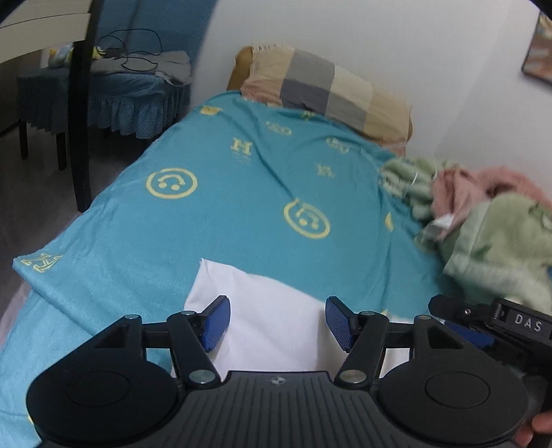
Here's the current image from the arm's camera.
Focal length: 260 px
Query: At what distance from the camera does the checked pillow at <328, 93> appear (metres)? Format: JSON
Result: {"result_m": 0.805}
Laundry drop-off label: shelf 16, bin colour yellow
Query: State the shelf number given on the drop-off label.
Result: The label gives shelf 16.
Query: The surface at <289, 404> is how far from the camera (metres)? Format: JSON
Result: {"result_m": 0.051}
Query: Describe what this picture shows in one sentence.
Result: A black two-fingered gripper reaches toward a bunched-up white cloth on a bed with a patterned blue cover, with pillows and other fabrics further back.
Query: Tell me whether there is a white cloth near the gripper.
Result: Yes, there is.
Query: Distance of the wall at <414, 52> from the lens (metres)? Format: JSON
Result: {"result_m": 0.830}
Query: The point at <114, 90>: less than 2 m from camera? Format: JSON
Result: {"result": true}
